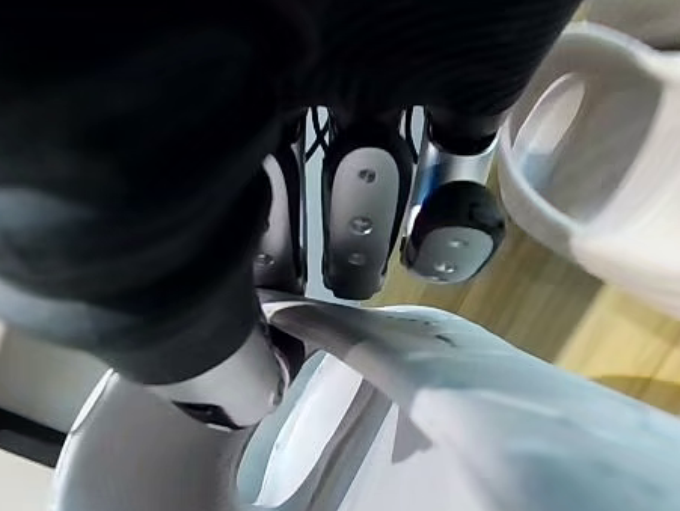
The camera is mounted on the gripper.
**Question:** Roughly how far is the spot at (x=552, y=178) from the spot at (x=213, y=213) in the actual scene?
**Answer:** 203 mm

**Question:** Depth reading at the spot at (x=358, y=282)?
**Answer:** 127 mm

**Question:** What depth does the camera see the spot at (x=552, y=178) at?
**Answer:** 220 mm

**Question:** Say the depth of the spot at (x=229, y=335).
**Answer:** 72 mm

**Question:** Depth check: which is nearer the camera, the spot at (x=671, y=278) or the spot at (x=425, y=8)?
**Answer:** The spot at (x=425, y=8)

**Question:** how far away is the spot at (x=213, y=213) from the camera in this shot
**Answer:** 57 mm

